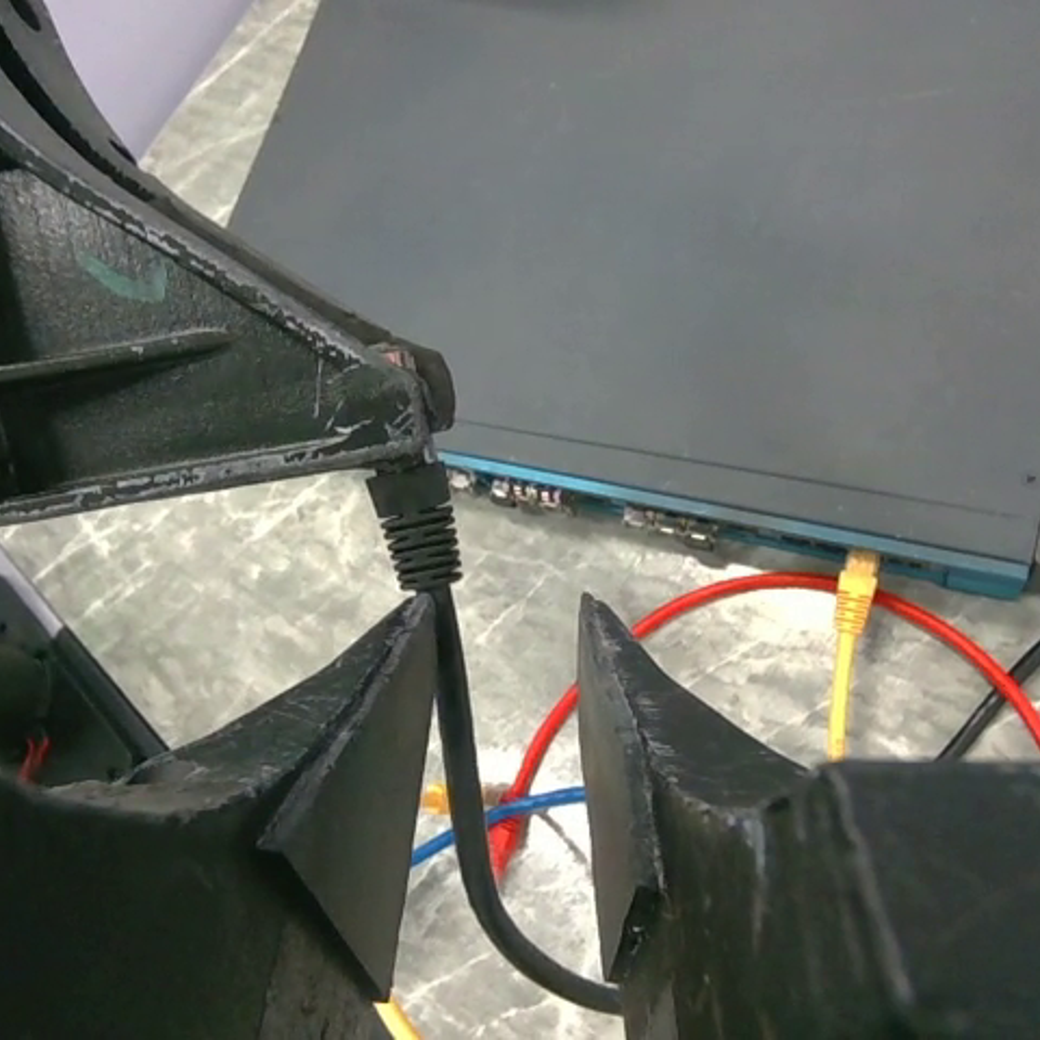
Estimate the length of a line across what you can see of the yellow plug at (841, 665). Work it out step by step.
Actual size ≈ 7.1 cm
Opposite edges: (827, 736), (864, 551)
Size in the image = √((864 − 827)² + (736 − 551)²) = 189 px
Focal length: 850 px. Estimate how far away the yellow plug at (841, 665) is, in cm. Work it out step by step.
Distance from the camera = focal length × actual size ÷ size in the image = 850 × 7.1 ÷ 189 = 31.9 cm
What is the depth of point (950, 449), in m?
0.308
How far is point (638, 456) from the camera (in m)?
0.356
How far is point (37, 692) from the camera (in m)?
0.484
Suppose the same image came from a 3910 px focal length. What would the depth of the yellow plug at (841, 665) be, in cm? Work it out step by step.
Distance from the camera = focal length × actual size ÷ size in the image = 3910 × 7.1 ÷ 189 = 146.9 cm
